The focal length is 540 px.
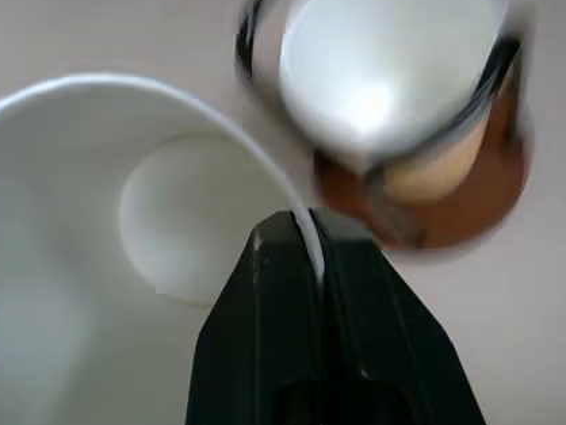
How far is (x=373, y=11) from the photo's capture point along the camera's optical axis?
20.1 cm

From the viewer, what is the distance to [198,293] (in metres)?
0.148

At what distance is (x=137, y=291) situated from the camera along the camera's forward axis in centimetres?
14.6

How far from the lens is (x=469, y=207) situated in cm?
25.3

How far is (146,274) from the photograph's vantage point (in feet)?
0.491

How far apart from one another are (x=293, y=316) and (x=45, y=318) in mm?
76

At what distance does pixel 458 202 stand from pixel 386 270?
0.194 m

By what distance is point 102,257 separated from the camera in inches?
5.55

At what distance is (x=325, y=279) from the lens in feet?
0.240

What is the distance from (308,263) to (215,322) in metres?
0.015

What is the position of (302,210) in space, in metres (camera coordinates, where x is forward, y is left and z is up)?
(0.082, -0.003, 0.000)

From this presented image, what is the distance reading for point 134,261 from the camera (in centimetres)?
14.8

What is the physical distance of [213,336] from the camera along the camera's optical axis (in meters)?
0.064

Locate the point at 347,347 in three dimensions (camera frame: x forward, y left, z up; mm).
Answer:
(63, -7, -15)

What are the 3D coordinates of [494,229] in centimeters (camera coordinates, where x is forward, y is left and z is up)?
(25.3, -9.7, -0.8)
